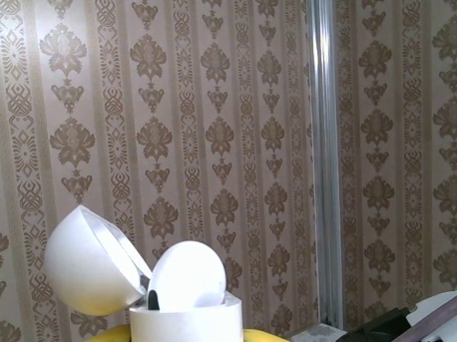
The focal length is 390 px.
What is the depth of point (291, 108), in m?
0.839
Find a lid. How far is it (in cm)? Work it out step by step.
Pixel: (98, 272)
Edges: (55, 229), (130, 304)
Span in the image = √((130 − 55)² + (304 − 229)²) = 106 px
Real span ≈ 1.9 cm
Distance from the camera = focal length × real span ÷ span in the image = 390 × 1.9 ÷ 106 = 7.0 cm
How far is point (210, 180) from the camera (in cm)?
73.0
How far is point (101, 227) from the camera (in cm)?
7.2
